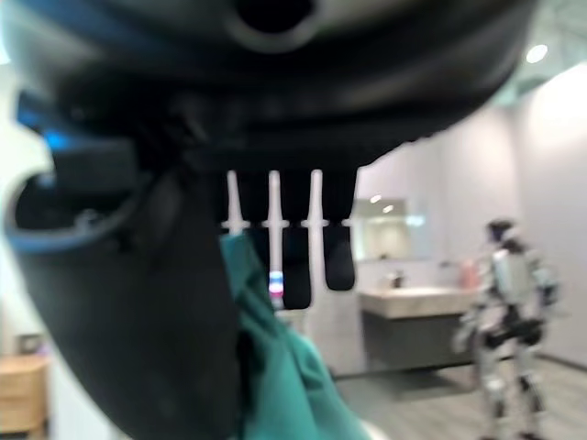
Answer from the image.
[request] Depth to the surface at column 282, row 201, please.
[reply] Its depth is about 4.3 in.
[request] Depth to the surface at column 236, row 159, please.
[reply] Its depth is about 2.7 in.
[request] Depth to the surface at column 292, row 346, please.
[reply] Its depth is about 4.0 in.
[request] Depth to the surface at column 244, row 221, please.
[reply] Its depth is about 4.5 in.
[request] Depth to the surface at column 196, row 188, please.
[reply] Its depth is about 2.6 in.
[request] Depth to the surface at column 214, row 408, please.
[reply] Its depth is about 3.1 in.
